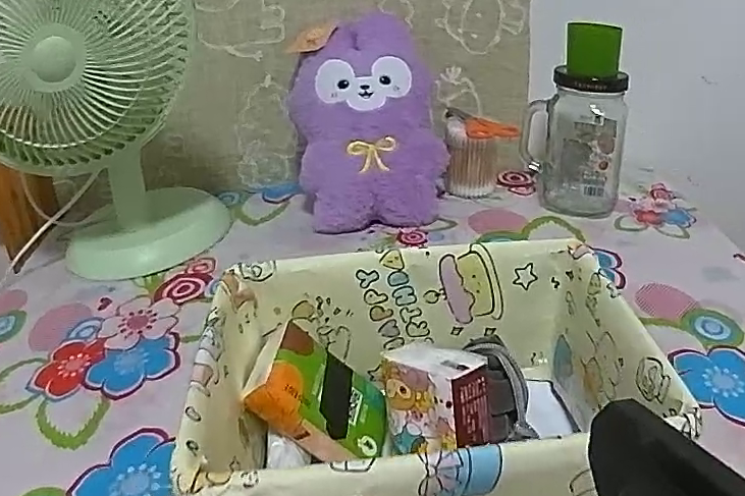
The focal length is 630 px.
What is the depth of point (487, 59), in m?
0.642
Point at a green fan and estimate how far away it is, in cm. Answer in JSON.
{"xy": [66, 33], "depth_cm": 34.7}
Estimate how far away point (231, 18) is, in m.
0.567
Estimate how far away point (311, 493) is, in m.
0.197
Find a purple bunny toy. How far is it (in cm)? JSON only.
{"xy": [361, 97], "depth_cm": 54.4}
